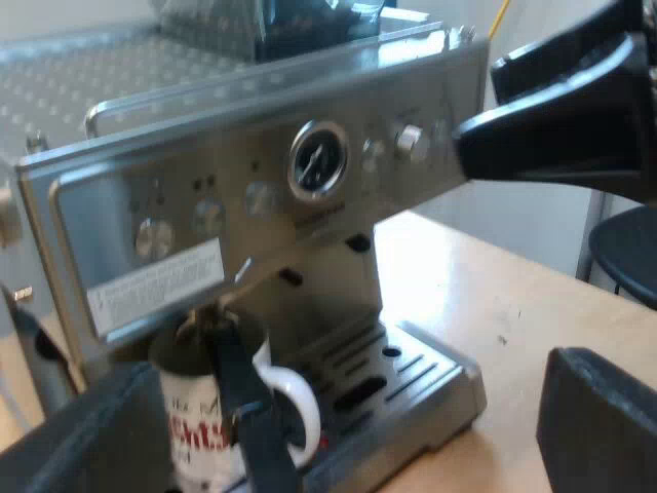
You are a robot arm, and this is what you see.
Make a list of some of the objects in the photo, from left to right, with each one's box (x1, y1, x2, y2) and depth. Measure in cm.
1. silver espresso machine: [0, 18, 488, 493], 28.2 cm
2. white mug: [150, 330, 320, 493], 43.1 cm
3. black portafilter: [199, 307, 304, 493], 30.3 cm
4. black stool: [589, 206, 657, 309], 117.9 cm

